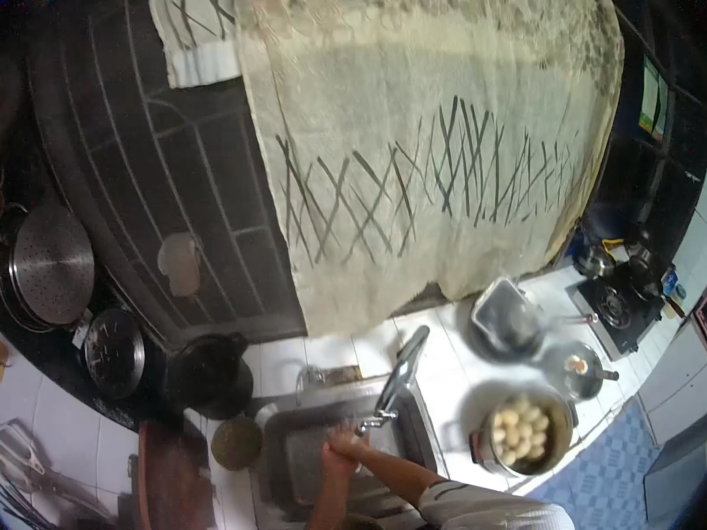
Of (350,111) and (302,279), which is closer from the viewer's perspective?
(350,111)

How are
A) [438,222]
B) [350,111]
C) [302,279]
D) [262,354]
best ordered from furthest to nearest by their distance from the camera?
[262,354], [438,222], [302,279], [350,111]

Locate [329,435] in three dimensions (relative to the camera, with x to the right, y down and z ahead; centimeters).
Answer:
(-5.3, 41.4, 56.6)

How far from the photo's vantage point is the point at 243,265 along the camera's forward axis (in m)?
0.745

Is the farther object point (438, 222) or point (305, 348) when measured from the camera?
point (305, 348)

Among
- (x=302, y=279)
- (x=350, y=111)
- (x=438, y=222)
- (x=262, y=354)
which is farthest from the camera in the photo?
(x=262, y=354)

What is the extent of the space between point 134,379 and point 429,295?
3.289ft

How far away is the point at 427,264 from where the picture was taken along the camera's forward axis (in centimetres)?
75.5

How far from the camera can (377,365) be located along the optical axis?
76.9cm

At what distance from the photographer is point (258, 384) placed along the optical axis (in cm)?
72.9

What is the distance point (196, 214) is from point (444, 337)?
0.824m

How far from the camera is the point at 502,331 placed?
743mm

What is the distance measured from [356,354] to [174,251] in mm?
619

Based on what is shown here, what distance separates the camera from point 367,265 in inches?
24.83

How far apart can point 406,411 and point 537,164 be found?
78.3 cm

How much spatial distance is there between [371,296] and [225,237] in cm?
43.0

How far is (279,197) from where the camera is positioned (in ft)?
1.528

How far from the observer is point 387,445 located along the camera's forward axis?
2.518ft

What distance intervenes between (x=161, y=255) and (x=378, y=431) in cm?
86.5

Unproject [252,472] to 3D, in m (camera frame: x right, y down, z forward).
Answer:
(-0.264, 0.558, 0.537)

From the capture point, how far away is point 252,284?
0.787 m

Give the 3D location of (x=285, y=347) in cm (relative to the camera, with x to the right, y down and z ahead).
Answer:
(-21.4, 26.0, 81.5)
